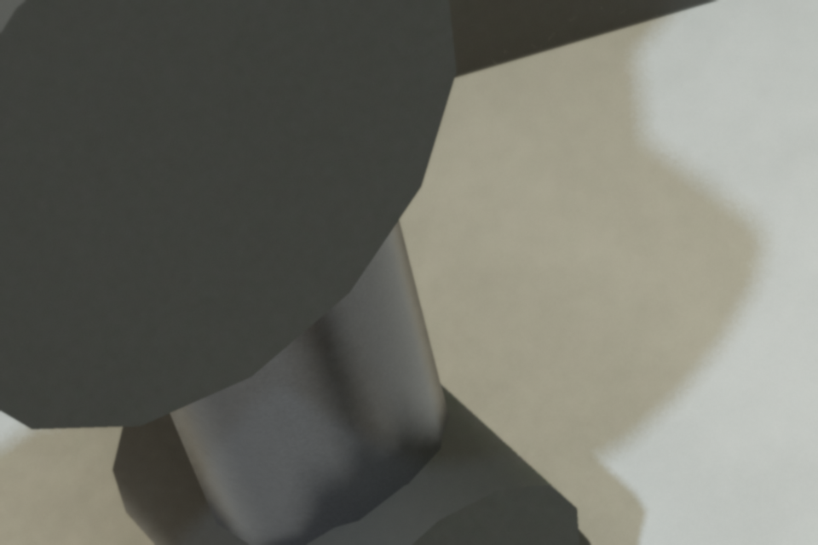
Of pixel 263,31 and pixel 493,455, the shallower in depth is pixel 263,31.
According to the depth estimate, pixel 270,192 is 11.8 inches from the camera.
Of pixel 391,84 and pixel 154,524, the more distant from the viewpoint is pixel 154,524.
